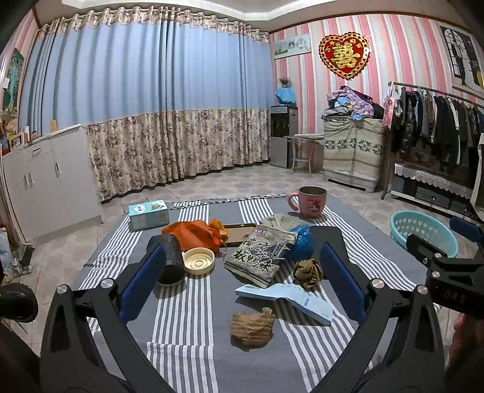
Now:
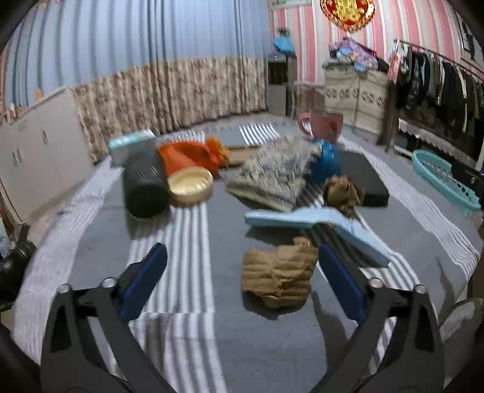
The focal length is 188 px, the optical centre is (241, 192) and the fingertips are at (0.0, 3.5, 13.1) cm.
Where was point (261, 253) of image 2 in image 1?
[242, 315]
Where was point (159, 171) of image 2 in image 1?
[176, 253]
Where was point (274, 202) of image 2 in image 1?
[256, 280]
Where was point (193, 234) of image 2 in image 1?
[200, 298]
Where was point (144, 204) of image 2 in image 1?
[168, 276]
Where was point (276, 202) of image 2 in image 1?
[257, 280]
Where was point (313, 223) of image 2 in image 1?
[277, 298]
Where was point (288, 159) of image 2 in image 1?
[270, 245]
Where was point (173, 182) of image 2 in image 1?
[186, 258]
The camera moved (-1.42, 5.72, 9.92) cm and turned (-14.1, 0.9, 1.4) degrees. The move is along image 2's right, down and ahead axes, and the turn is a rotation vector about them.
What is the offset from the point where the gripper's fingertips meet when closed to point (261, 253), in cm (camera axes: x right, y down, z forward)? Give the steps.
Same point in image 1: (242, 315)
Lens distortion: large, but it has little effect on this depth
Corrected for the turn = (242, 315) rotated by (14.1, -0.9, -1.4) degrees = (241, 257)
Disparity in x = 241 - 261 = -20 px
Pixels from centre = 241 - 241 = 0 px
Depth = (focal length · move right - pixels from centre · move ahead) / disparity = (188 · (-1.42) - 0 · 9.92) / (-20) = (-266.96 - 0) / (-20) = -266.96 / (-20) = 13.3 cm
Right of the camera ≈ 1.5 cm
Down from the camera ≈ 4.5 cm
Offset = (right, down, depth) - fingertips = (1.5, 4.5, 13.3) - (0.0, 3.5, 13.1) = (1.5, 1.0, 0.2) cm
Between the fingers? maybe
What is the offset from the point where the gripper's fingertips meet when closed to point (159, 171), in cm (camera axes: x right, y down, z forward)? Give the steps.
Same point in image 1: (176, 253)
Lens distortion: too large to triangulate
Depth ≈ 20.3 cm
Right of the camera ≈ -9.6 cm
Down from the camera ≈ -2.4 cm
Offset = (right, down, depth) - fingertips = (-9.6, -2.4, 20.3) - (0.0, 3.5, 13.1) = (-9.6, -5.9, 7.2) cm
Between the fingers? no
